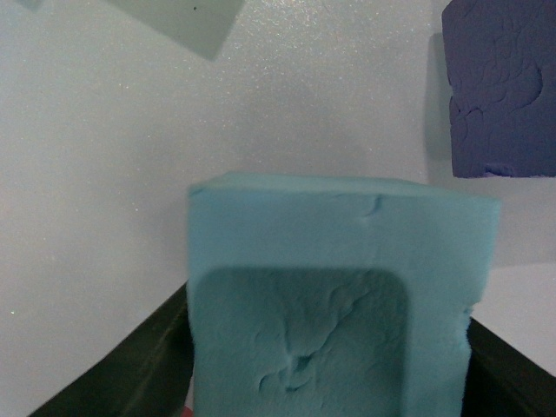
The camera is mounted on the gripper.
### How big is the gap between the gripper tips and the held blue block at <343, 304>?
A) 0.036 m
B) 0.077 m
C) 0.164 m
A)

